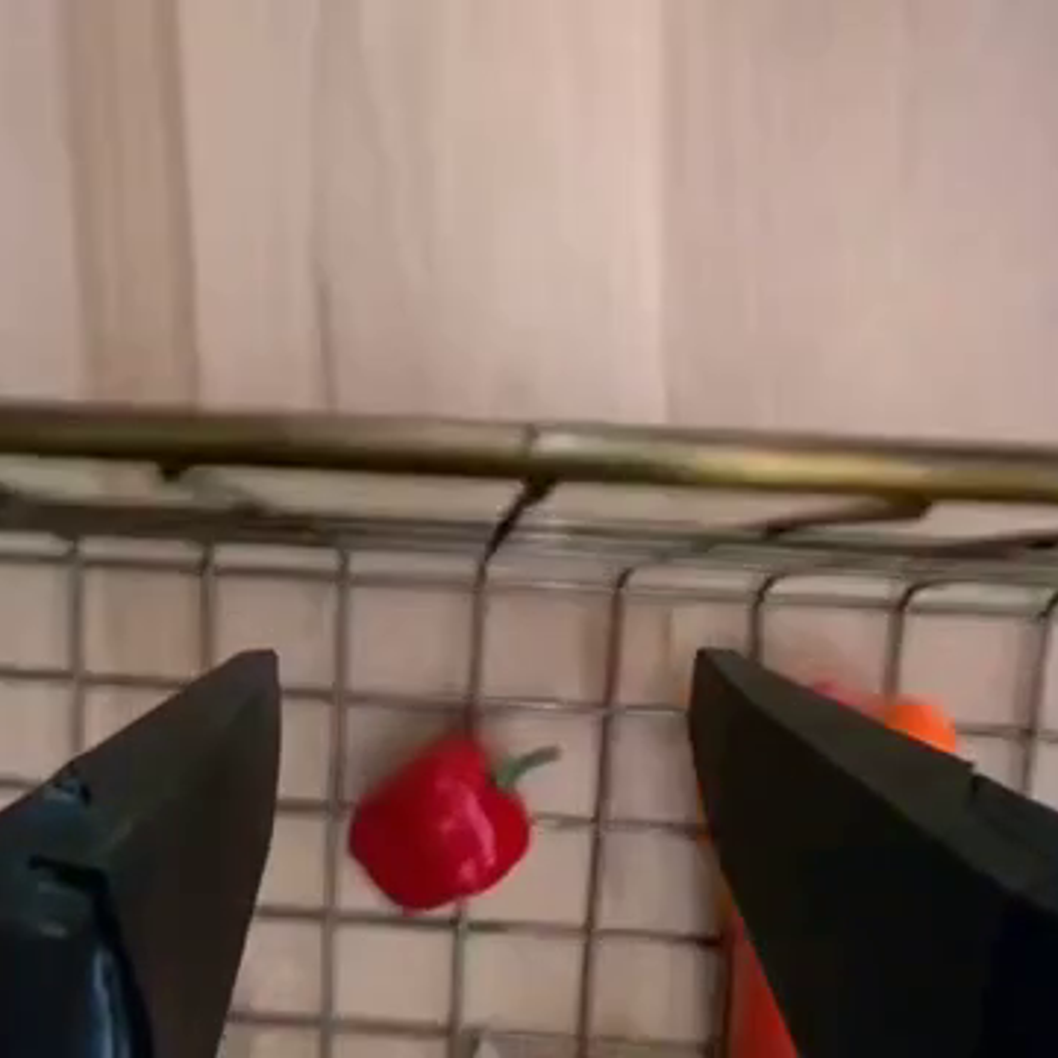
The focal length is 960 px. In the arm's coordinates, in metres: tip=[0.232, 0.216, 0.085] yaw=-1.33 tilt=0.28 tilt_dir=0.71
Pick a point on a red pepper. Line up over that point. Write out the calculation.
Red pepper: at (436, 827)
Going straight down, the gripper lands at: (519, 568)
Gap right in the image ≈ -0.016 m
Gap up in the image ≈ -0.051 m
Image right, in the arm's axes = (cos(yaw), sin(yaw)) = (cos(-1.33), sin(-1.33)) = (0.238, -0.971)
Image up, in the arm's axes = (-sin(yaw), cos(yaw)) = (0.971, 0.238)
Move = gap right × image right + gap up × image up = -0.016 × (0.238, -0.971) + (-0.051) × (0.971, 0.238) = (-0.053, 0.003) m
Target = tip + move = (0.232, 0.216) + (-0.053, 0.003) = (0.179, 0.219) m
Length of the move = √((-0.053)² + 0.003²) = 0.053 m
Lined up to begin with (within 0.02 m)? 0.053 ≥ 0.02, so no
